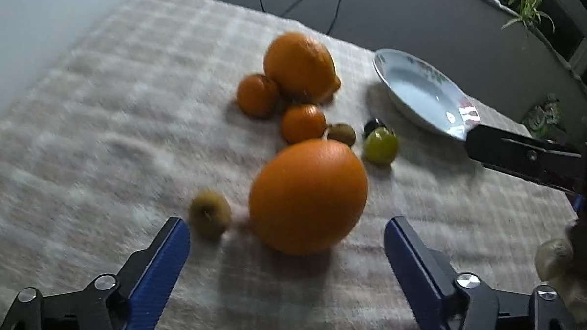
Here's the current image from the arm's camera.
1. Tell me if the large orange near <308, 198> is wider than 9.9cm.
No
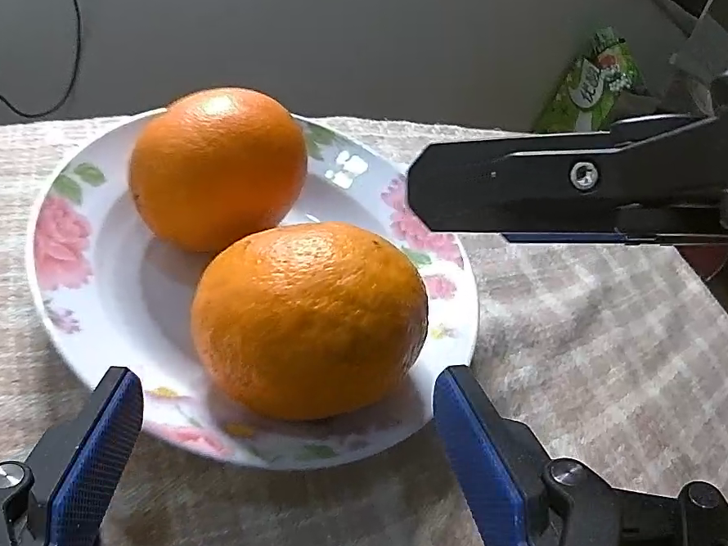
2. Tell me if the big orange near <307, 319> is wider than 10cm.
No
